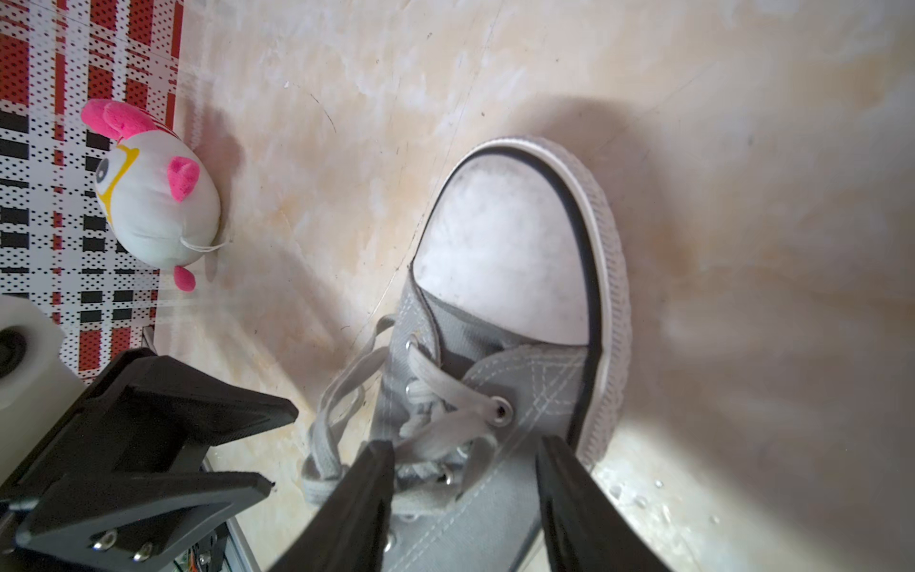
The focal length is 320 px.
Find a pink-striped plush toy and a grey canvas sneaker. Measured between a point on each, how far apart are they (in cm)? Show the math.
Pink-striped plush toy: at (157, 195), depth ≈ 28.6 cm
Grey canvas sneaker: at (503, 360), depth ≈ 10.2 cm
Gap across the image ≈ 30.0 cm
Depth gap = 28.6 - 10.2 = 18.4 cm
Distance = √(gap across the image² + depth gap²) = √(30.0² + 18.4²) = 35.2 cm
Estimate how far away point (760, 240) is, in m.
0.095
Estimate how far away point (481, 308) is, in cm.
10.6
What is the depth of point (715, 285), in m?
0.101
